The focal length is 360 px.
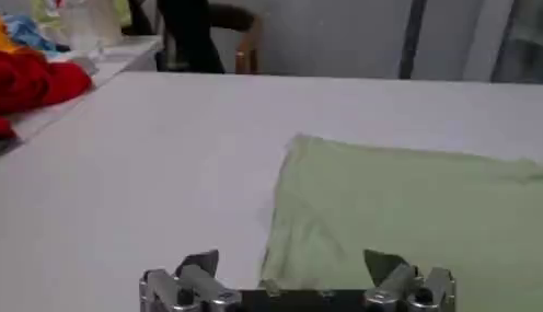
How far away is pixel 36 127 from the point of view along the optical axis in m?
0.52

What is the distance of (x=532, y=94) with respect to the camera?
0.62m

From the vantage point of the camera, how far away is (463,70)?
1853mm

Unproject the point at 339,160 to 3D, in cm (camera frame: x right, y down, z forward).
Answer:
(8.3, 0.6, 43.8)

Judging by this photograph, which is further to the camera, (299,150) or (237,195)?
(299,150)

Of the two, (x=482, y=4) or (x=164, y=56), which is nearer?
(x=164, y=56)

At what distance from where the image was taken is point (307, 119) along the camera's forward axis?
53.3 cm

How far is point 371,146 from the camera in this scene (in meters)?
0.47

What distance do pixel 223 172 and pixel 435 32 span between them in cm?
172.3

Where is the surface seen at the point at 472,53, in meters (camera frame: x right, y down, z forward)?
(0.981, -0.501, 1.771)

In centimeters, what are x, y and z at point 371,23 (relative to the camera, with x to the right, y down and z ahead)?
(49.4, -65.2, 180.1)

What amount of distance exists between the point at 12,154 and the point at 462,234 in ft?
1.72

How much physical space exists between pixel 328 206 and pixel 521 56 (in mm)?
1387

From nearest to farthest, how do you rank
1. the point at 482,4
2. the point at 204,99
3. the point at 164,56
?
1. the point at 204,99
2. the point at 164,56
3. the point at 482,4

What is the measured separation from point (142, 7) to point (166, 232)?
2.665 ft

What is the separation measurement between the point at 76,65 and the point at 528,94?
2.555 ft

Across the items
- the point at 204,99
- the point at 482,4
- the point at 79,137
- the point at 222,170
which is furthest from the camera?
the point at 482,4

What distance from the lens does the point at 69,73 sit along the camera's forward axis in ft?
2.02

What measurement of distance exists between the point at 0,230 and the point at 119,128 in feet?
0.69

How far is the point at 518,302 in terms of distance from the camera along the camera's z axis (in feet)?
0.88

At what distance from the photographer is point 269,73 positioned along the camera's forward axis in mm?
1976

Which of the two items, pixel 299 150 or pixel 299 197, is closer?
pixel 299 197

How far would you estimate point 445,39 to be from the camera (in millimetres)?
1793
